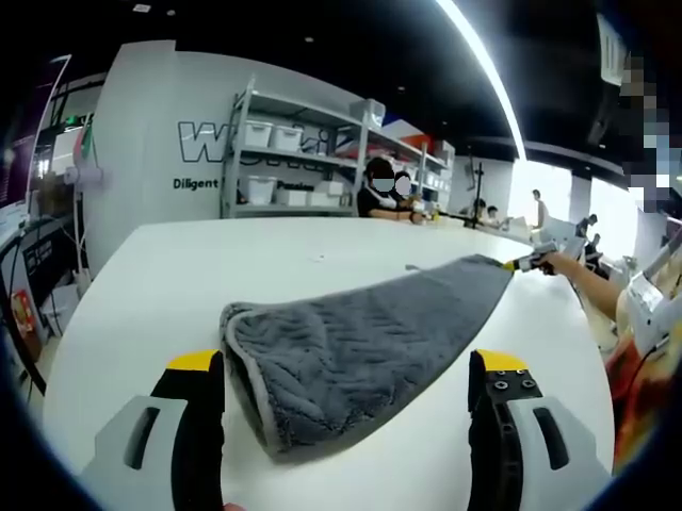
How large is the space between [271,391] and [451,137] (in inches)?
232.22

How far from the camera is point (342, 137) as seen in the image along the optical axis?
3.069 m

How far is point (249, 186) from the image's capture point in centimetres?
201.3

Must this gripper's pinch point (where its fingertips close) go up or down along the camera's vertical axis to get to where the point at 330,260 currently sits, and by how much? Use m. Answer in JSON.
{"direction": "up", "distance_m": 0.039}

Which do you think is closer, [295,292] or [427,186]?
[295,292]

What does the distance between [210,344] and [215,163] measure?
8.361 feet

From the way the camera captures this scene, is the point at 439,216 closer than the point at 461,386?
No

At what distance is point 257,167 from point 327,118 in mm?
1043

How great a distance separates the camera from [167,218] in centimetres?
184.8

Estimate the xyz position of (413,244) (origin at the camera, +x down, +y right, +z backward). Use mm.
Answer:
(-37, 240, -766)

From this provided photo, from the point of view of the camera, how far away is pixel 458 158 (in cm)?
522.7

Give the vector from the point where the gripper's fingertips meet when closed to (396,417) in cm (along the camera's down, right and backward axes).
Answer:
(6.8, 4.0, -0.6)

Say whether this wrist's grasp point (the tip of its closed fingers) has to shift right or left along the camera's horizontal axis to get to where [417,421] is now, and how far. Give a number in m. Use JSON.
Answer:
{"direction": "right", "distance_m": 0.055}

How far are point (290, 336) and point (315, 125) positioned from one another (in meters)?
3.187

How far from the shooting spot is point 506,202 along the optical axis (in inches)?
187.05

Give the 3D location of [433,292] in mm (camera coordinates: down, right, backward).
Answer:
(60, 142, -344)

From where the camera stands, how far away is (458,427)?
4.54 inches

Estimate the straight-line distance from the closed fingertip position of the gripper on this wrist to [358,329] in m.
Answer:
0.104

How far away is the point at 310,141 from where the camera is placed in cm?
279.2

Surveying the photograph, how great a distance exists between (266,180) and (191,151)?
3.198 ft

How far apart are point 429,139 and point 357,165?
129.47 inches

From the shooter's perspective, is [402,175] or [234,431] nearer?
[234,431]

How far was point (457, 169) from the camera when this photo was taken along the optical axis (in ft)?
17.270

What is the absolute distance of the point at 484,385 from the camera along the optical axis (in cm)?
7.0

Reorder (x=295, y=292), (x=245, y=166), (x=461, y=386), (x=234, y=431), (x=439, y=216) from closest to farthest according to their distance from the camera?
(x=234, y=431) → (x=461, y=386) → (x=295, y=292) → (x=439, y=216) → (x=245, y=166)

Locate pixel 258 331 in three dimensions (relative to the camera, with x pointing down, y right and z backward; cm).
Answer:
(7.1, -8.1, -19.2)

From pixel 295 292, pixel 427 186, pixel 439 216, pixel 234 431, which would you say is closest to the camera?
pixel 234 431
